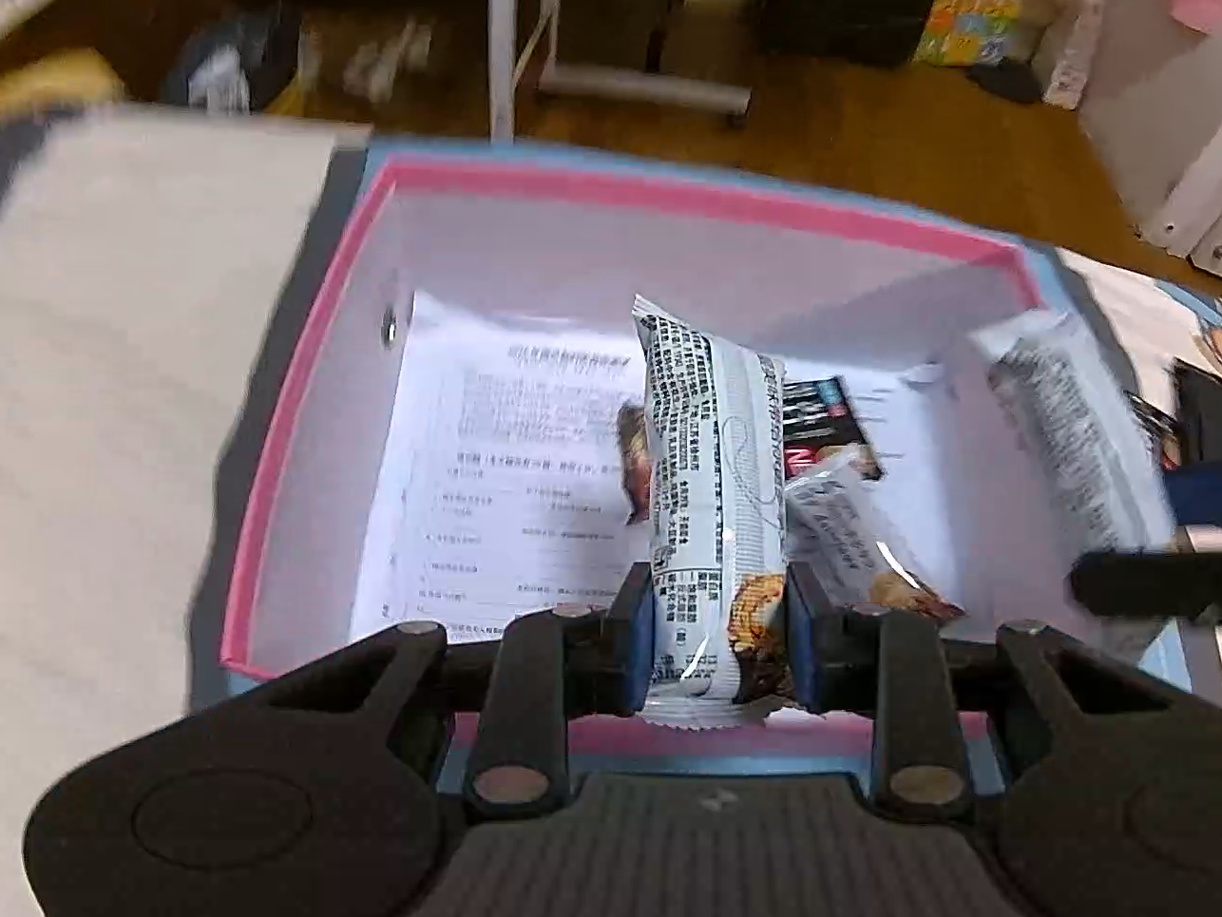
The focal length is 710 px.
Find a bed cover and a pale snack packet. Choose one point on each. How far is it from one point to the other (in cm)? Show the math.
Bed cover: pixel (132, 262), depth ≈ 31.7 cm
Pale snack packet: pixel (713, 395), depth ≈ 15.7 cm
Difference across the image ≈ 36.5 cm
Depth difference = 31.7 − 15.7 = 16.0 cm
Distance = √(difference across the image² + depth difference²) = √(36.5² + 16.0²) = 39.9 cm
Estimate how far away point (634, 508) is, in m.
0.303
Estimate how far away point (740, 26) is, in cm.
136.0
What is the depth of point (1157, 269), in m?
1.207
